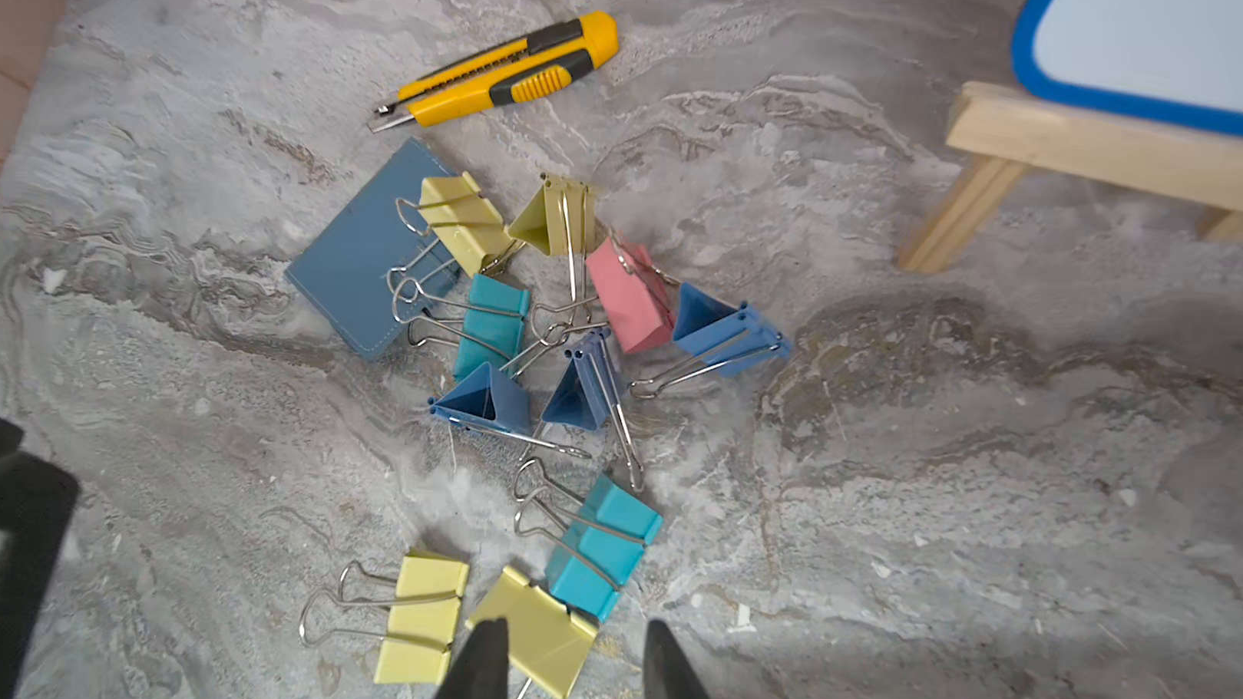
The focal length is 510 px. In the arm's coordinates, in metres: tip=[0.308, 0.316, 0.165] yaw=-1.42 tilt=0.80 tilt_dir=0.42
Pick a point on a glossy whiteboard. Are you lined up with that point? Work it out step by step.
Glossy whiteboard: at (1181, 21)
Spot straight below the gripper: (663, 572)
Error right in the image ≈ 0.161 m
Error up in the image ≈ 0.148 m
Image right, in the arm's axes = (cos(yaw), sin(yaw)) = (cos(-1.42), sin(-1.42)) = (0.150, -0.989)
Image up, in the arm's axes = (-sin(yaw), cos(yaw)) = (0.989, 0.150)
Move = error right × image right + error up × image up = 0.161 × (0.150, -0.989) + 0.148 × (0.989, 0.150) = (0.171, -0.137) m
Target = tip + move = (0.308, 0.316) + (0.171, -0.137) = (0.479, 0.179) m
Distance to move = √(0.171² + (-0.137)²) = 0.219 m
Lined up (within 0.02 m)? 0.219 ≥ 0.02, so no
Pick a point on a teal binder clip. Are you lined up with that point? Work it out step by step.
Teal binder clip: at (607, 536)
Spot straight below the gripper: (663, 572)
Error right in the image ≈ -0.023 m
Error up in the image ≈ 0.016 m
Image right, in the arm's axes = (cos(yaw), sin(yaw)) = (cos(-1.42), sin(-1.42)) = (0.150, -0.989)
Image up, in the arm's axes = (-sin(yaw), cos(yaw)) = (0.989, 0.150)
Move = error right × image right + error up × image up = -0.023 × (0.150, -0.989) + 0.016 × (0.989, 0.150) = (0.012, 0.025) m
Target = tip + move = (0.308, 0.316) + (0.012, 0.025) = (0.320, 0.341) m
Distance to move = √(0.012² + 0.025²) = 0.028 m
Lined up (within 0.02 m)? 0.028 ≥ 0.02, so no
